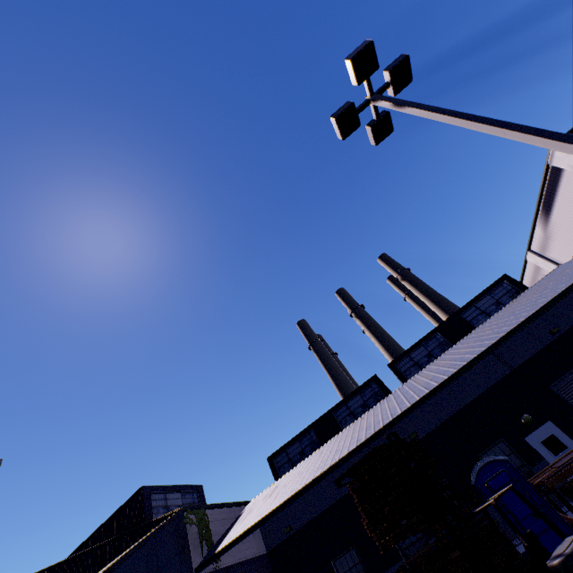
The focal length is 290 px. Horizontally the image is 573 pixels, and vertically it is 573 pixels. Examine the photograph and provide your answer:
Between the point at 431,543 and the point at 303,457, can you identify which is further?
the point at 303,457

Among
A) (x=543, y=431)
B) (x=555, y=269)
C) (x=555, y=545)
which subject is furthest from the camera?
(x=555, y=269)

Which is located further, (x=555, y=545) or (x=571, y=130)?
(x=571, y=130)

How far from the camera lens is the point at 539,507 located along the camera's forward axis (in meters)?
9.04

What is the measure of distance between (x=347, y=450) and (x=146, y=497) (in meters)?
12.5

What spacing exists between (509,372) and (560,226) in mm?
8395

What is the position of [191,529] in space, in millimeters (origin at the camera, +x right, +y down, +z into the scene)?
(-4563, 11633, 13711)

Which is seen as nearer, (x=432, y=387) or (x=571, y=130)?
(x=432, y=387)

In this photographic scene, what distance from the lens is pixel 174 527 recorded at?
14.1 m

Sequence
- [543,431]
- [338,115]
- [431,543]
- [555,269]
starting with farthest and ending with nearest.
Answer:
[555,269] → [543,431] → [431,543] → [338,115]

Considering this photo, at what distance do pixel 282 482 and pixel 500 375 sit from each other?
13.7 m

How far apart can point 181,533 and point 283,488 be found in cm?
514

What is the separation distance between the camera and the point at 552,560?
5156 mm

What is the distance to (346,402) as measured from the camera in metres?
21.9

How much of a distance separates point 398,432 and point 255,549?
10.5 metres

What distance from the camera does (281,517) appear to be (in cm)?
1744

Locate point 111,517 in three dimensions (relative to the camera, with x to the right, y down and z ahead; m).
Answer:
(-10.21, 13.45, 16.72)

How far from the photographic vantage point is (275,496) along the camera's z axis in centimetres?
1448

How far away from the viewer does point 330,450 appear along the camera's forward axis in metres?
15.0

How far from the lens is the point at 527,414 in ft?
47.1

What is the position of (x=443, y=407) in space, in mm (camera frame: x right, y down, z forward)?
(8904, 6874, 16234)

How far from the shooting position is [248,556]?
1562cm

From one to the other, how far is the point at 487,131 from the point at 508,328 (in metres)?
9.81
